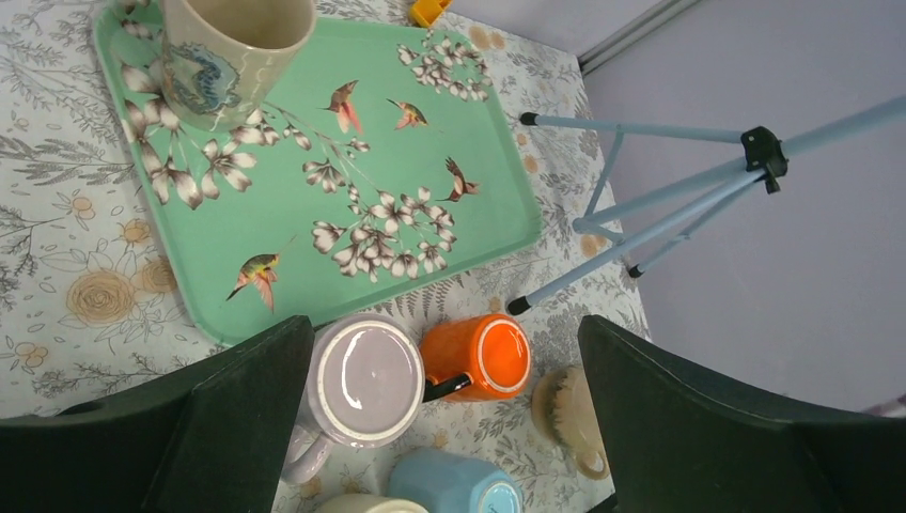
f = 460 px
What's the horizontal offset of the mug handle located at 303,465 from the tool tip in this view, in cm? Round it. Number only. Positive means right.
-11
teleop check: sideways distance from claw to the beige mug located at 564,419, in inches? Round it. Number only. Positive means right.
+5
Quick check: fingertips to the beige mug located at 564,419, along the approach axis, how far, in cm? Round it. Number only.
11
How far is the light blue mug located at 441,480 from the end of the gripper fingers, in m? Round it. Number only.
0.29
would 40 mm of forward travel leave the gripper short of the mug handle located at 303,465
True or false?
false
